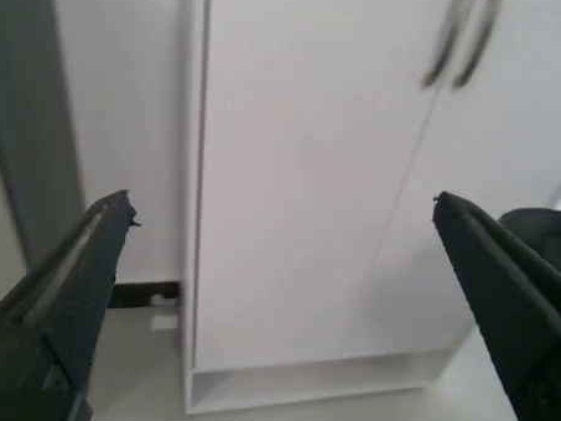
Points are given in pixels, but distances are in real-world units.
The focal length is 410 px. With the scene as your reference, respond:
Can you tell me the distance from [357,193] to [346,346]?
28.2cm

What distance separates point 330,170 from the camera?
0.378m

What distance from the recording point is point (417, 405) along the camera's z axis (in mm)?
663

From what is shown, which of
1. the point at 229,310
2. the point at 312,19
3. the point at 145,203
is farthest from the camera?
the point at 145,203

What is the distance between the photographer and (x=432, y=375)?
2.319 feet

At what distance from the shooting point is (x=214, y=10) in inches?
10.61

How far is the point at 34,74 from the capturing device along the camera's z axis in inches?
14.71

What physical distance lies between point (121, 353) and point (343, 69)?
56.7cm

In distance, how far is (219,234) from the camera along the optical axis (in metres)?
0.394

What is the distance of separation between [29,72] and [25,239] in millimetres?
156

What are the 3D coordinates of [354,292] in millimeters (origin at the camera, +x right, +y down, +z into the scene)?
(91, 103, 507)

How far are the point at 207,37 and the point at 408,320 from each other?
18.64 inches

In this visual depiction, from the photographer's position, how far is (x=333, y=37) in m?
0.304

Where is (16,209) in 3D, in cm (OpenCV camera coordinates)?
(-22.4, -0.1, 32.6)

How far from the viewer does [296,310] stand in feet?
1.644

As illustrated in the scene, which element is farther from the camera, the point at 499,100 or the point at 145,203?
the point at 145,203

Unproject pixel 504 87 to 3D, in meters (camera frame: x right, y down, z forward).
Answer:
(0.198, -0.109, 0.372)

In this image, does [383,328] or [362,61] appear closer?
[362,61]

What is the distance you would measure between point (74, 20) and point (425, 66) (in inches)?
15.15

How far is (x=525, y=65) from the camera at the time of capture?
36.3cm

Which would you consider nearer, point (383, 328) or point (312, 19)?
point (312, 19)

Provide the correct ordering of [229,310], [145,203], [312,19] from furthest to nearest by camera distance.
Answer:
[145,203], [229,310], [312,19]

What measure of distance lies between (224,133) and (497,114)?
25.5 centimetres
